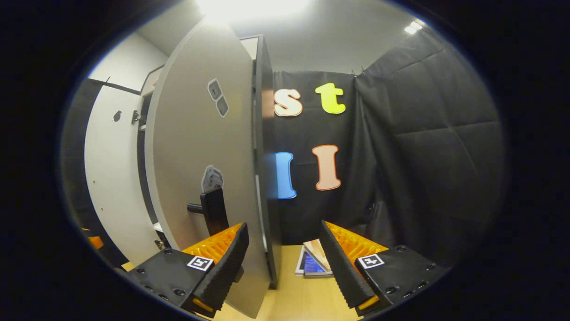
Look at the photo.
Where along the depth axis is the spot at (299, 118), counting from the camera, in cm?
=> 85.0 cm
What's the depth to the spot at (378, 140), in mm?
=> 747 mm
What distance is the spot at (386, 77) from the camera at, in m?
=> 0.551 m
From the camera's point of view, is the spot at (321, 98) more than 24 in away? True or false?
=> True
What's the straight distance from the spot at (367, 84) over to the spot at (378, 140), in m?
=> 0.451 m
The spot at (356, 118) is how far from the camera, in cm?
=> 88.4 cm
